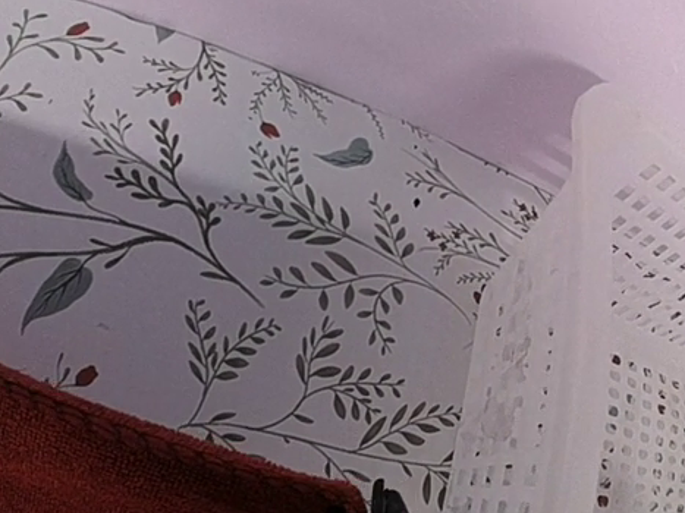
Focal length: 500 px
Let me check the distance from the surface at (345, 311) to the surface at (675, 466). About 8.7 in.
What's the straight distance from the surface at (640, 113) over to the surface at (458, 412)? About 5.4 in.
How far away from the viewer does the surface at (458, 412) sit? About 7.8 in.
depth of the surface at (585, 337) About 3.9 in.
What's nearer the camera in this picture, the surface at (295, 43) or the surface at (459, 471)? The surface at (459, 471).
